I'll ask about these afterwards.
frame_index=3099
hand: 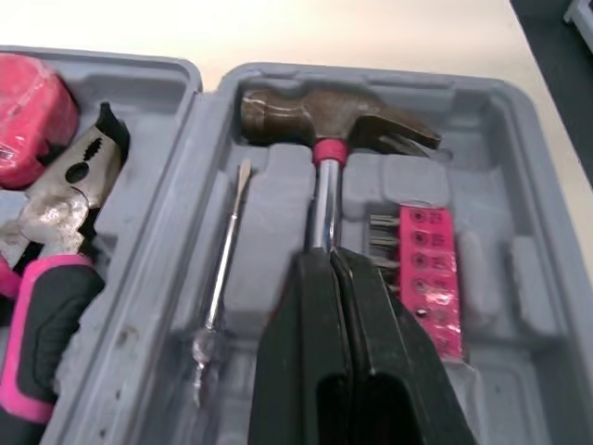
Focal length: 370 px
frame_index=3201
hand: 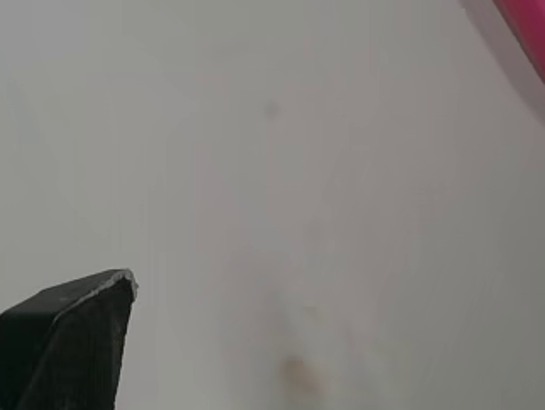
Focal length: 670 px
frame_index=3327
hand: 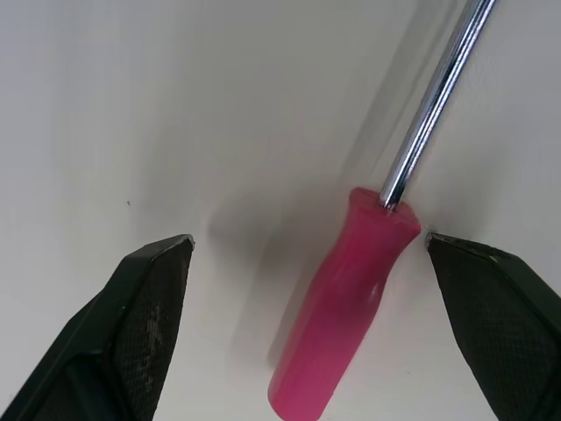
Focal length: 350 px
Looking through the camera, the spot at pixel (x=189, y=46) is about 8.6 cm away.
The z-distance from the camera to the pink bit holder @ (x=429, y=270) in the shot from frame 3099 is 10.3 cm.
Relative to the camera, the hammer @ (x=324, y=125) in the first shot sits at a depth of 13.2 cm.
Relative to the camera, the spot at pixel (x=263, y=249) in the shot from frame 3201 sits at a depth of 19.2 cm.
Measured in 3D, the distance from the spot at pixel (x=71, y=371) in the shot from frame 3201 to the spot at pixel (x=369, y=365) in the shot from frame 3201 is 11.5 cm.
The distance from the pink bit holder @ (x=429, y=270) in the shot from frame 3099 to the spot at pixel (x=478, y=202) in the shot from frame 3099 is 3.9 cm.
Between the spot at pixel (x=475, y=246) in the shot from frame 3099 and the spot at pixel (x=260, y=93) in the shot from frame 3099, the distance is 9.4 cm.
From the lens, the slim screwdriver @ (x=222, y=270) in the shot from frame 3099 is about 10.7 cm away.
